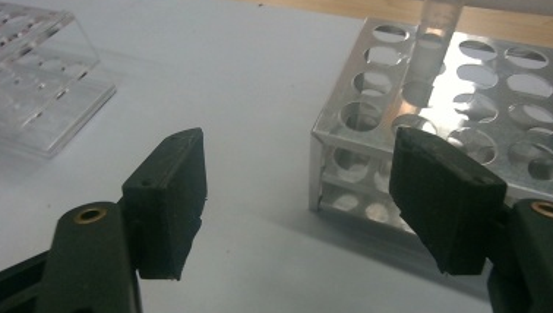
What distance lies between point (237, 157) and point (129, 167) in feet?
0.25

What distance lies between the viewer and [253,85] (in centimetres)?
27.2

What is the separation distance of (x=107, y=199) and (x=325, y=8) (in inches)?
12.63

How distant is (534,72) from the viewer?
0.15 metres

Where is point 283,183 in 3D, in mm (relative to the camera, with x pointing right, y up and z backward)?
(4, -18, -210)

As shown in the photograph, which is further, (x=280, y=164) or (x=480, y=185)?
(x=280, y=164)

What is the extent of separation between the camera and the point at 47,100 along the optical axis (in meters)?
0.23

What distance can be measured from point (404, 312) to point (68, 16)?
28.1 centimetres

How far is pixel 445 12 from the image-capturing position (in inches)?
5.30

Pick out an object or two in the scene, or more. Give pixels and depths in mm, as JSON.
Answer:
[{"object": "tube", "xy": [433, 28], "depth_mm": 141}]

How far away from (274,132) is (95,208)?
0.17 meters

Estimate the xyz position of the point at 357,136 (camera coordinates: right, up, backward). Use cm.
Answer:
(3.5, 0.9, -13.8)

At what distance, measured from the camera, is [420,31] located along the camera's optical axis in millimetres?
147

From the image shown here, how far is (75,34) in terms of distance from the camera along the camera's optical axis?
0.34 metres

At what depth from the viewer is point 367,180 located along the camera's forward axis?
0.508 feet

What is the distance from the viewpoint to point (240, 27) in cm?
33.0

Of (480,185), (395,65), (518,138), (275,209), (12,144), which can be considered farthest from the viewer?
(12,144)

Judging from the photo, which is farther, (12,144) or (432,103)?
(12,144)
